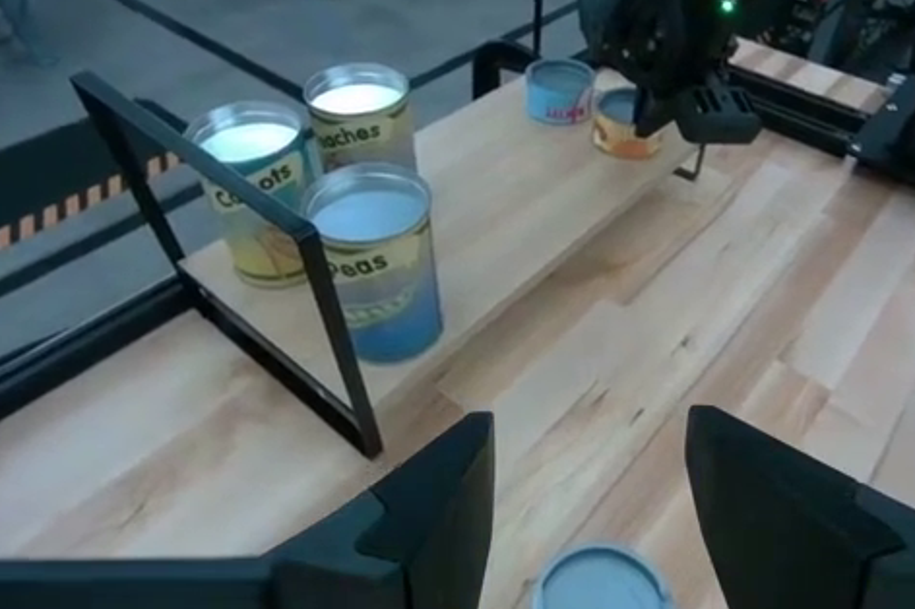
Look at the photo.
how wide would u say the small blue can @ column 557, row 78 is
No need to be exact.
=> 2 inches.
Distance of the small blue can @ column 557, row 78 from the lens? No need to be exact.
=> 23 inches.
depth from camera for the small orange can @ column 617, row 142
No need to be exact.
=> 21 inches.
